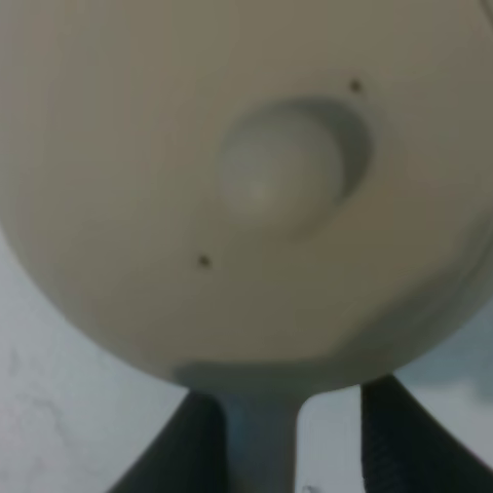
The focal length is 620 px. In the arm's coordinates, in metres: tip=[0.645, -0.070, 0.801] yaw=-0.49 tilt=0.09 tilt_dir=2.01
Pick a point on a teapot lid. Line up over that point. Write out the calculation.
Teapot lid: at (262, 175)
Spot straight below the gripper: (277, 403)
Offset right in the picture ≈ -0.003 m
Offset up in the picture ≈ 0.050 m
Picture right, in the arm's axes = (cos(yaw), sin(yaw)) = (cos(-0.49), sin(-0.49)) = (0.882, -0.471)
Picture up, in the arm's axes = (-sin(yaw), cos(yaw)) = (0.471, 0.882)
Move = offset right × picture right + offset up × picture up = -0.003 × (0.882, -0.471) + 0.050 × (0.471, 0.882) = (0.021, 0.046) m
Target = tip + move = (0.645, -0.070) + (0.021, 0.046) = (0.666, -0.024) m
Length of the move = √(0.021² + 0.046²) = 0.051 m
Already lined up (within 0.02 m)? 0.051 ≥ 0.02, so no
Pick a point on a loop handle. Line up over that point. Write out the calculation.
Loop handle: at (262, 443)
Spot straight below the gripper: (277, 403)
Offset right in the picture ≈ -0.002 m
Offset up in the picture ≈ 0.007 m, ignoring height (the point only appears below the landing spot because of the viewpoint)
Picture right, in the arm's axes = (cos(yaw), sin(yaw)) = (cos(-0.49), sin(-0.49)) = (0.882, -0.471)
Picture up, in the arm's axes = (-sin(yaw), cos(yaw)) = (0.471, 0.882)
Move = offset right × picture right + offset up × picture up = -0.002 × (0.882, -0.471) + 0.007 × (0.471, 0.882) = (0.002, 0.007) m
Target = tip + move = (0.645, -0.070) + (0.002, 0.007) = (0.647, -0.063) m
Length of the move = √(0.002² + 0.007²) = 0.007 m
Already lined up (within 0.02 m)? 0.007 < 0.02, so yes
